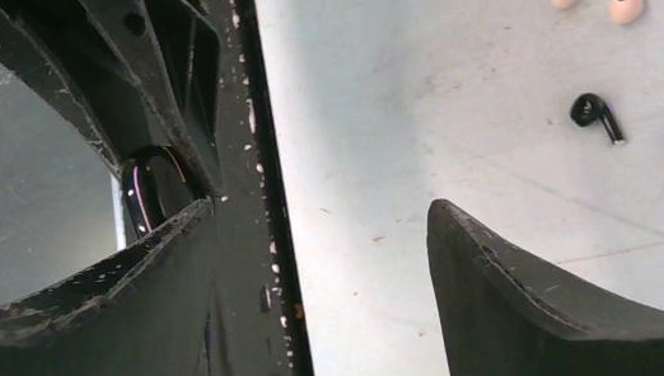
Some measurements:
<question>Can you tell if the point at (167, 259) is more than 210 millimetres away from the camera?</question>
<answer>no</answer>
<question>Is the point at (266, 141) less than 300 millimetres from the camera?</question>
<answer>no</answer>
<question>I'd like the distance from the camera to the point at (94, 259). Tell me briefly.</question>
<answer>The depth is 412 millimetres.</answer>
